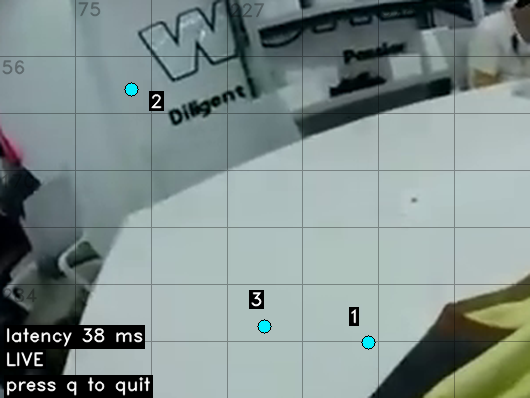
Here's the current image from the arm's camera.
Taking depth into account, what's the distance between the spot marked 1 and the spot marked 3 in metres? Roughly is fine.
0.1

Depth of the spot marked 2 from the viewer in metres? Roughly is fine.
2.3

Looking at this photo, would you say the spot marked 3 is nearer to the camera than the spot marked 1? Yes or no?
No

